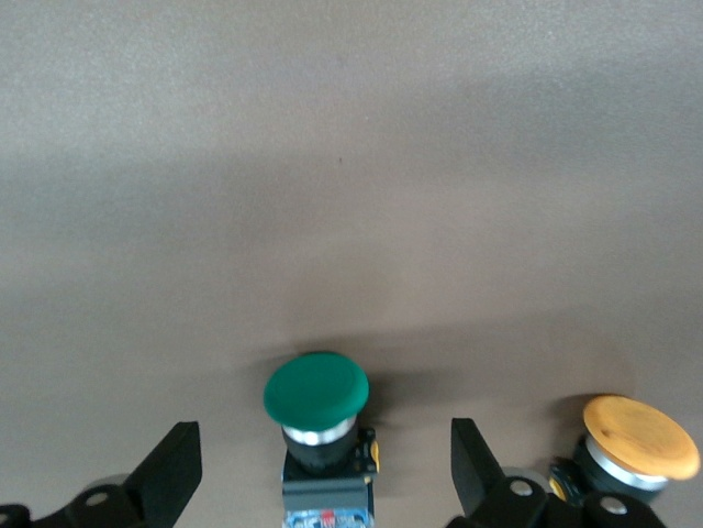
> Depth of the yellow-capped button at pixel (637, 440) from the viewer? Give it in cm.
15.9
> Checking: how far is the green-capped button at pixel (316, 397) from my camera right now? Give it in cm.
15.4
> What is the distance between the camera and point (535, 502)? Give it in cm.
9.9
> Which of point (656, 149) and point (637, 355) is at the greater distance from the camera?
point (637, 355)
> So how far away from us is point (152, 230) in this picture? Give it in cm.
15.3
> What is the depth value of point (302, 76)? Give it in cm.
13.5
> Between the yellow-capped button at pixel (637, 440) and the green-capped button at pixel (316, 397), what's the distance? Give it in cm.
12.2
